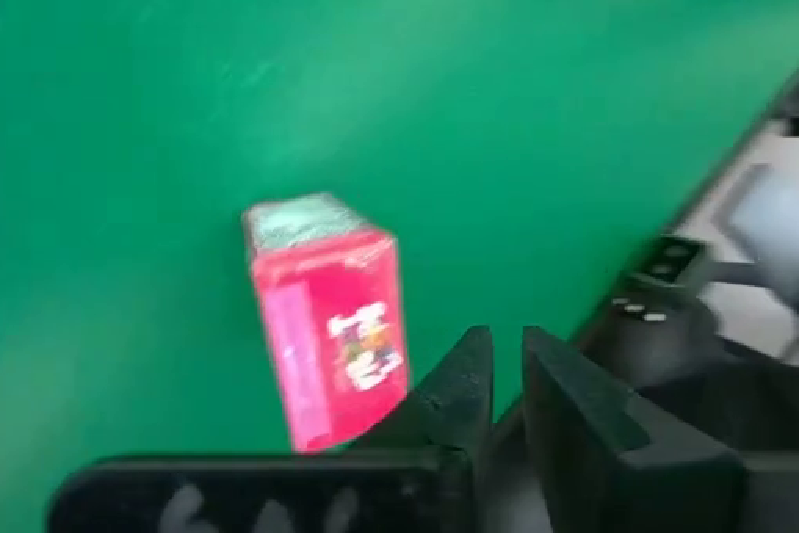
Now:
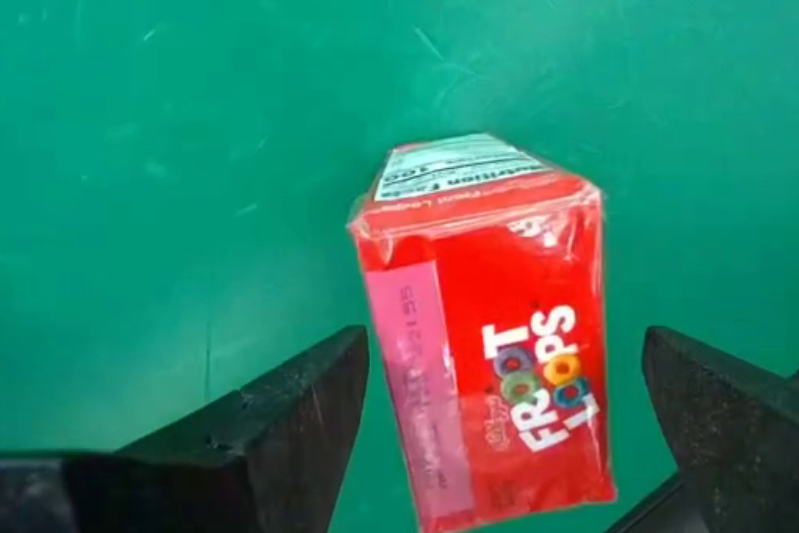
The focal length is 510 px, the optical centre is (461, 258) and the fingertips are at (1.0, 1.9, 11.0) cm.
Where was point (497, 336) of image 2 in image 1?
[339, 323]
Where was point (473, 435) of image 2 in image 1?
[327, 383]
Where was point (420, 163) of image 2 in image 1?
[283, 224]
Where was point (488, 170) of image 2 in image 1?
[328, 229]
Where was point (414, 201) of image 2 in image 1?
[289, 249]
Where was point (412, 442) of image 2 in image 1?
[295, 387]
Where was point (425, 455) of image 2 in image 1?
[302, 394]
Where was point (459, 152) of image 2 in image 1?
[305, 215]
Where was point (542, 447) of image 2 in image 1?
[368, 386]
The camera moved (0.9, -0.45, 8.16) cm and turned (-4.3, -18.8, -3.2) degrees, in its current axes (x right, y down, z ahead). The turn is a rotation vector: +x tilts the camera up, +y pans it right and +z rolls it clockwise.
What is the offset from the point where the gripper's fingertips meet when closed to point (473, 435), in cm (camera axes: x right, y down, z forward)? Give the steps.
Same point in image 1: (327, 383)
Lens distortion: small
With the camera's turn undone = (327, 383) rotated by (4.3, 18.8, 3.2) degrees = (493, 337)
Shift in y = 337 - 435 = -98 px
Pixels from centre = 337 - 258 = 79 px
Depth = (focal length · move down - pixels from centre · move ahead) / shift = (510 · (-0.45) - 79 · 8.16) / (-98) = (-229.5 - 644.64) / (-98) = -874.14 / (-98) = 8.9 cm
Right of the camera = (x - centre x) · depth / focal length = (473 - 461) · 8.9 / 510 = 0.2 cm
Down from the camera = (y - centre y) · depth / focal length = (435 - 258) · 8.9 / 510 = 3.1 cm
From the fingertips = (right, down, depth) - fingertips = (0.2, 3.1, 8.9) - (1.0, 1.9, 11.0) = (-0.8, 1.2, -2.1) cm
Would the fingertips close on that exact spot? yes
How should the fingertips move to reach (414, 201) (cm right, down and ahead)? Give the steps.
Same point in image 1: (289, 249)
Lens distortion: small
With the camera's turn undone = (289, 249) rotated by (4.3, 18.8, 3.2) degrees = (464, 207)
Shift in x = 464 - 414 = 50 px
Pixels from centre = 464 - 461 = 3 px
Depth = (focal length · move right - pixels from centre · move ahead) / shift = (510 · 0.9 - 3 · 8.16) / 50 = (459 - 24.48) / 50 = 434.52 / 50 = 8.7 cm
Right of the camera = (x - centre x) · depth / focal length = (414 - 461) · 8.7 / 510 = -0.8 cm
Down from the camera = (y - centre y) · depth / focal length = (201 - 258) · 8.7 / 510 = -1.0 cm
From the fingertips = (right, down, depth) - fingertips = (-0.8, -1.0, 8.7) - (1.0, 1.9, 11.0) = (-1.8, -2.9, -2.3) cm
Would the fingertips close on that exact spot? no
